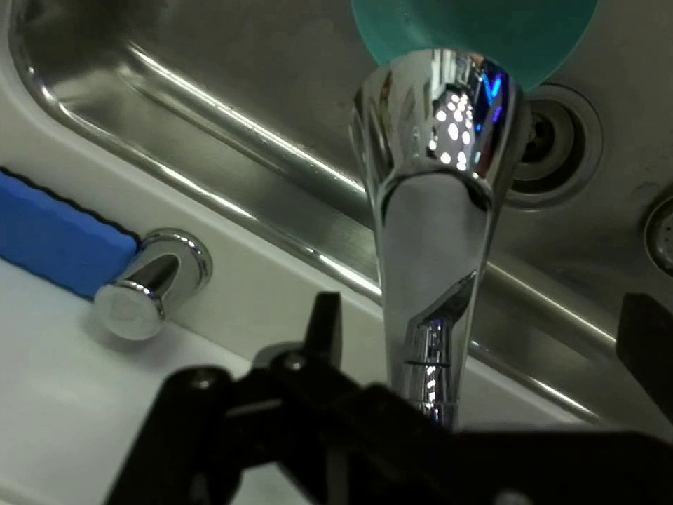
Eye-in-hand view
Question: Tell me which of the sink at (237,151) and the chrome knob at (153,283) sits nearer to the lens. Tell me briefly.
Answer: Looks like the chrome knob.

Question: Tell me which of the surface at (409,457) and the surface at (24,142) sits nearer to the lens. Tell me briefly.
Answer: Looks like the surface at (409,457).

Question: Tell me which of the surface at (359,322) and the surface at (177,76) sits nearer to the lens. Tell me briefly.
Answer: Looks like the surface at (359,322).

